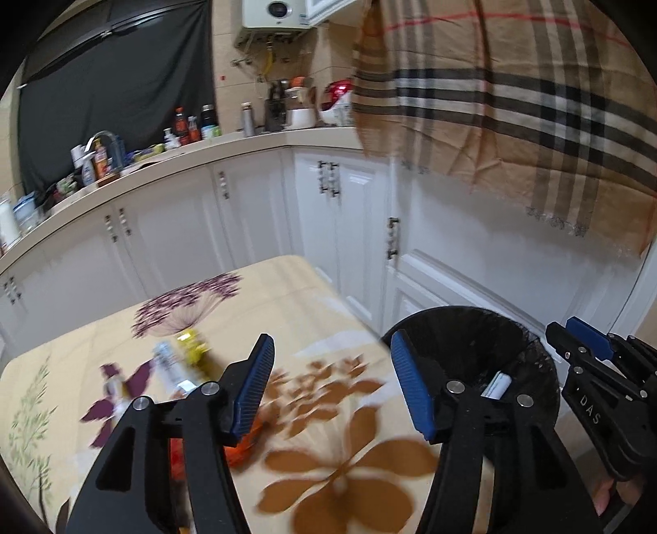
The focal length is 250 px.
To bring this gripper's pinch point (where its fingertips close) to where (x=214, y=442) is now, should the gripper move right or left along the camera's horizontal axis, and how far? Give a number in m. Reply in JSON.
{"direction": "left", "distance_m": 0.032}

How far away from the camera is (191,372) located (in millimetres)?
182

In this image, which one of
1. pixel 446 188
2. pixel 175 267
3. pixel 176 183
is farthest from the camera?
pixel 175 267

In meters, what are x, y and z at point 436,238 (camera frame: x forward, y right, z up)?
(0.529, 0.235, 0.085)

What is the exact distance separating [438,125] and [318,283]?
1.103 feet

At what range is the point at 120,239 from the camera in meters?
0.733

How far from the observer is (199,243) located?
95.7 cm

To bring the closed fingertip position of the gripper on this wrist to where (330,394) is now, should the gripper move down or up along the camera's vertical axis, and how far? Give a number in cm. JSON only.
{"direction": "down", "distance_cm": 6.1}

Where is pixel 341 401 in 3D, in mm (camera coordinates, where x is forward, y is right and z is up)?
(182, 7, -99)

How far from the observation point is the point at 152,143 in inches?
40.74

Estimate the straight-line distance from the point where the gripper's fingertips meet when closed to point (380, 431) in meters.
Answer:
0.091

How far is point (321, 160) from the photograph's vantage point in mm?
813

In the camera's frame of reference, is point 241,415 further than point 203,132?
No

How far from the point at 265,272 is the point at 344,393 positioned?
0.210 m

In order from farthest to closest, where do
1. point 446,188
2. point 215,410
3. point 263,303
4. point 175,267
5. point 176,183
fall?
1. point 175,267
2. point 176,183
3. point 446,188
4. point 263,303
5. point 215,410

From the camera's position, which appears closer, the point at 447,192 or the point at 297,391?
the point at 297,391

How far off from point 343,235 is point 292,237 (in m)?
0.400

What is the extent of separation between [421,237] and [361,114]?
12.29 inches

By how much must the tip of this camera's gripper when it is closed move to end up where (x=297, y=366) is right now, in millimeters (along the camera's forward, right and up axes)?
(82, -30, -45)

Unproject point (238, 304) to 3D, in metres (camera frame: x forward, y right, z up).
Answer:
(0.287, -0.112, -0.035)

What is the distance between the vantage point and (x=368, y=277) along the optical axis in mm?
832

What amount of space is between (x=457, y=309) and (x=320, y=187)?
0.641 meters

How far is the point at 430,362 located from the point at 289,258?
302mm

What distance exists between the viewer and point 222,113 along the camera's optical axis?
3.802 feet

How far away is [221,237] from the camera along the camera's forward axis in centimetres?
100.1

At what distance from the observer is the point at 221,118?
1171 millimetres

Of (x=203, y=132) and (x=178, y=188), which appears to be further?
(x=203, y=132)
